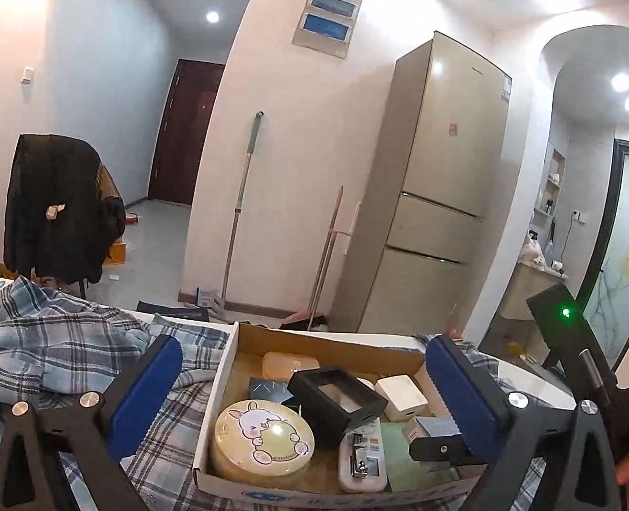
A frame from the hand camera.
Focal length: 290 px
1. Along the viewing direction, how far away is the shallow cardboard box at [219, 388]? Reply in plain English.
The shallow cardboard box at [219, 388] lies at roughly 21 cm from the camera.
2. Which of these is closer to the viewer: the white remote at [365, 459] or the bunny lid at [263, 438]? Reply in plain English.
Of the white remote at [365, 459] and the bunny lid at [263, 438], the one in front from the camera's view is the bunny lid.
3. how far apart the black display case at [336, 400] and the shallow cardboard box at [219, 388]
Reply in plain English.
Measured in 3D, the distance from the black display case at [336, 400] to the shallow cardboard box at [219, 388] is 10 cm.
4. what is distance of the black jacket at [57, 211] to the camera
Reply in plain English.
The black jacket at [57, 211] lies at roughly 88 cm from the camera.
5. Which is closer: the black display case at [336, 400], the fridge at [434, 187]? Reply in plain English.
Between the black display case at [336, 400] and the fridge at [434, 187], the one closer to the camera is the black display case.
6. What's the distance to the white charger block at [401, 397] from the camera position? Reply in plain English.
Measured from the camera, the white charger block at [401, 397] is 27 cm away.
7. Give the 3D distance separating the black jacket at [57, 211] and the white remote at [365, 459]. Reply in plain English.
Taking depth into account, the black jacket at [57, 211] and the white remote at [365, 459] are 137 cm apart.
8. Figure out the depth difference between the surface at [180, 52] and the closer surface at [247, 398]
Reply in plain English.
The surface at [180, 52] is more remote from the camera than the surface at [247, 398] by 291 cm.
